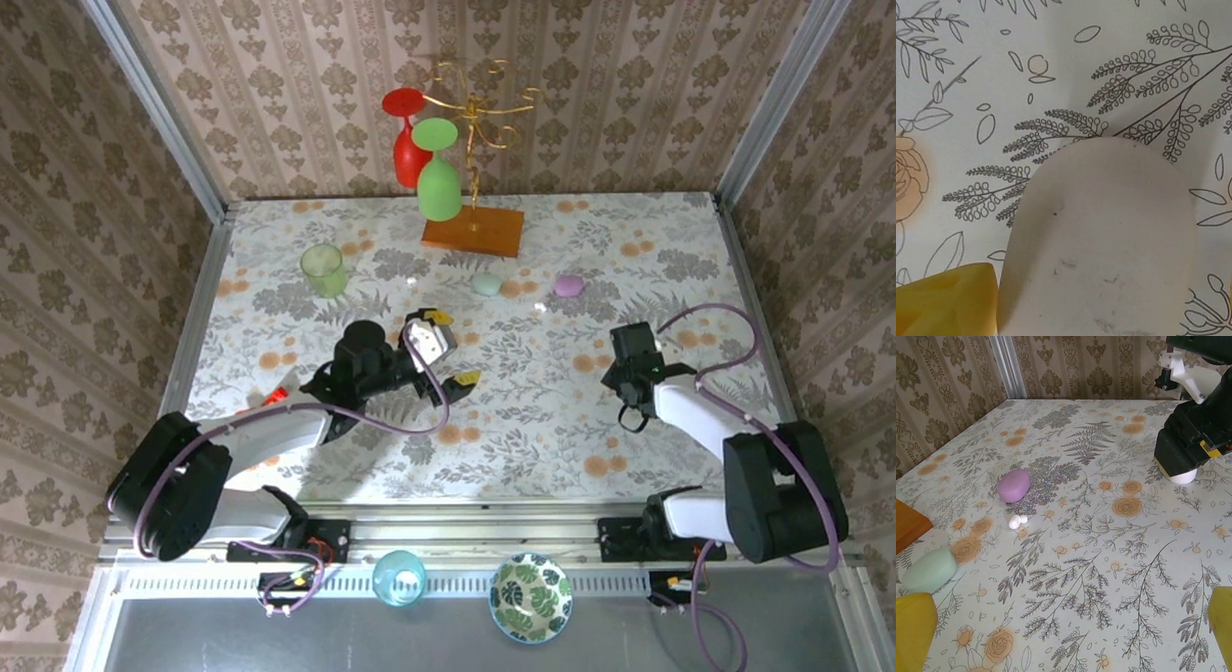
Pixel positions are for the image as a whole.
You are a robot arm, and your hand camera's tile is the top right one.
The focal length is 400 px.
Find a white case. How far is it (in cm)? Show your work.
Position in the image: (1098, 243)
Edges: (1007, 247), (1190, 274)
Size in pixels = √((1190 − 1007)² + (274 − 247)²) = 185 px
Actual size ≈ 4.0 cm
Depth = focal length × actual size ÷ size in pixels = 400 × 4.0 ÷ 185 = 8.6 cm
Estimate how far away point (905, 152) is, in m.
0.117
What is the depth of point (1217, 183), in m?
0.107
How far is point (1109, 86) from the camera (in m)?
0.111
